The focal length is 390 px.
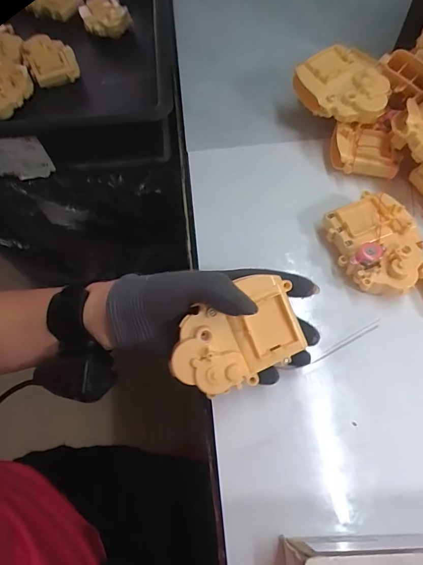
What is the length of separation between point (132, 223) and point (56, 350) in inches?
11.58

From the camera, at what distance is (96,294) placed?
310 millimetres

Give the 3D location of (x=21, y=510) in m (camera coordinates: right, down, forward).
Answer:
(-0.134, 0.161, 0.273)

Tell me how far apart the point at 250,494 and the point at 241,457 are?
2.6cm

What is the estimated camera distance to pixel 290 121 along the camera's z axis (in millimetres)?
446

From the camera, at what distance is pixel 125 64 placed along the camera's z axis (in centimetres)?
60.6

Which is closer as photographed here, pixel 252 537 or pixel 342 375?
pixel 252 537

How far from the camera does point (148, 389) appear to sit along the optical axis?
551 millimetres

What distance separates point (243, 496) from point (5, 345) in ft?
0.745

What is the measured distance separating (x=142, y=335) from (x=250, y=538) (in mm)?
165

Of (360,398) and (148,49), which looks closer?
(360,398)

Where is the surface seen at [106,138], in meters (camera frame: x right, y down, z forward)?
(-0.123, -0.169, 0.454)

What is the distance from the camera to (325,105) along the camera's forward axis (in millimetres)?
387

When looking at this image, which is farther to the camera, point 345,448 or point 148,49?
point 148,49

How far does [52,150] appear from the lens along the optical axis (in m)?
0.469

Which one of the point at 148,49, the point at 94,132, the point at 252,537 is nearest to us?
the point at 252,537

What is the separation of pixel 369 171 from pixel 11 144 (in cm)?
40.8

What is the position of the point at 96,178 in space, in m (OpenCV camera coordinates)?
(-0.150, -0.135, 0.505)

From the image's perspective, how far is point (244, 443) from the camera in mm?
298

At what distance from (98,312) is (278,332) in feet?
0.465

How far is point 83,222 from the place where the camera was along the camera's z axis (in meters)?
0.594

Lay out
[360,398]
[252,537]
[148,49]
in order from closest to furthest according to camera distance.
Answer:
[252,537], [360,398], [148,49]

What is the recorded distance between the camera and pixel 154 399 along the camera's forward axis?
1.814 feet
